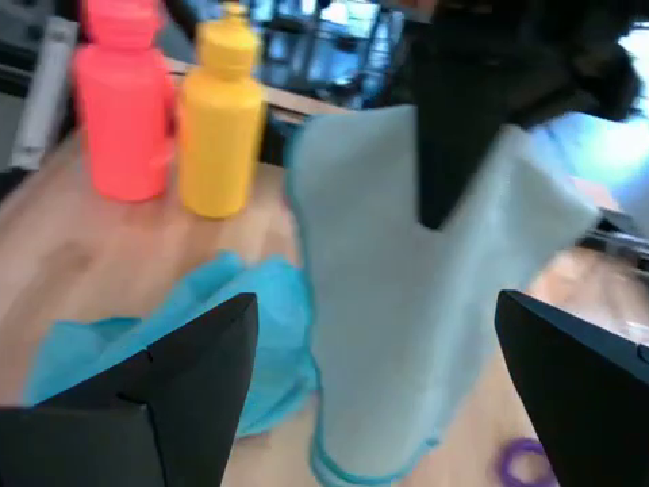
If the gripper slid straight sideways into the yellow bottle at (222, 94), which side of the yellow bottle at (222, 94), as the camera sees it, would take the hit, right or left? Right
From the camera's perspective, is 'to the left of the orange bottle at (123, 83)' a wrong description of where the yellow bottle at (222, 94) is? Yes
